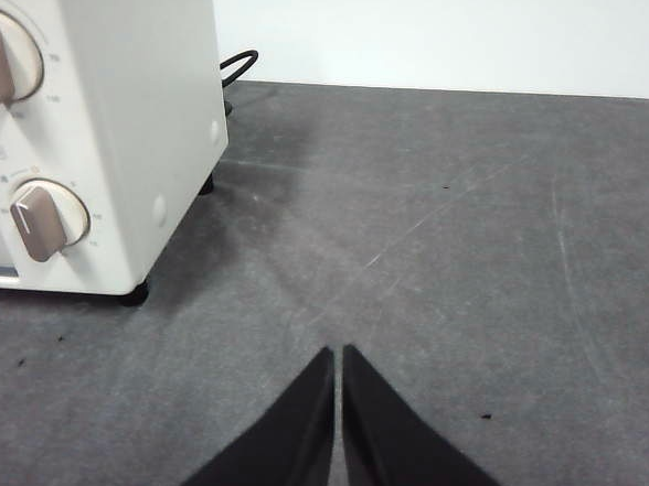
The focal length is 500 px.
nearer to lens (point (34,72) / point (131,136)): Point (34,72).
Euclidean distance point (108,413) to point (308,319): 11.7 cm.
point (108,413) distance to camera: 24.7 cm.
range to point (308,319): 30.3 cm.
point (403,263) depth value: 34.9 cm.
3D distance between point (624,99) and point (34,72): 68.6 cm.
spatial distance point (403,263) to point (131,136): 19.2 cm.
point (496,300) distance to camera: 31.7 cm.
